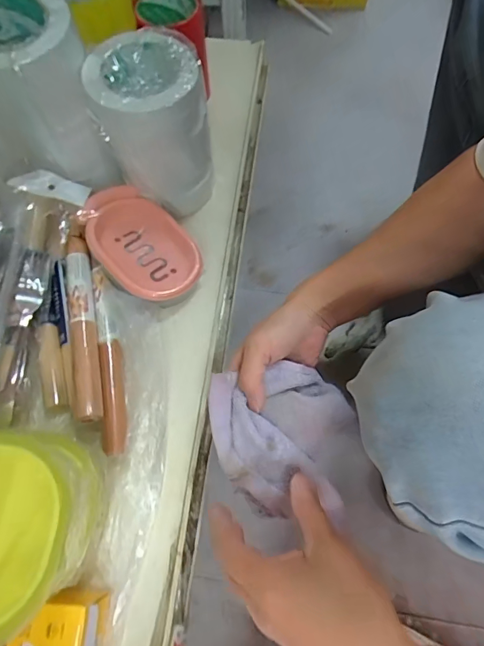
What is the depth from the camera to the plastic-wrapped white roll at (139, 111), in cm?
44.9
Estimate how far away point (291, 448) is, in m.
0.318
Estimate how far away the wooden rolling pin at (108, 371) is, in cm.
43.5
